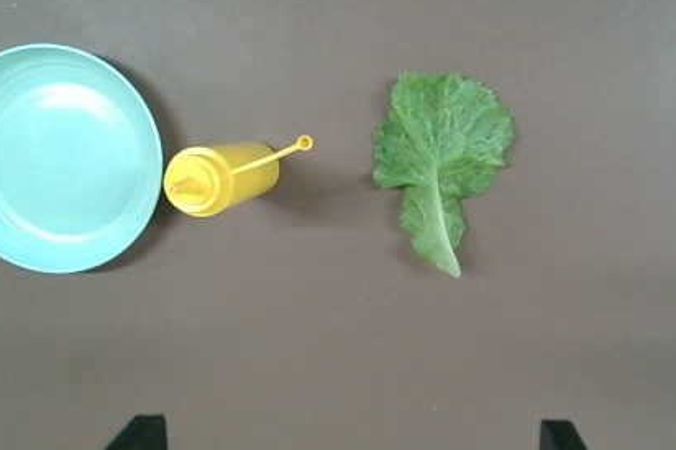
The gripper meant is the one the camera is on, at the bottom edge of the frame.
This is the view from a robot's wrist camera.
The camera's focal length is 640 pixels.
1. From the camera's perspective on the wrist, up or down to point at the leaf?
up
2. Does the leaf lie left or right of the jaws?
right
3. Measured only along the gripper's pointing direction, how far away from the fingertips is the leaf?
around 38.4 centimetres
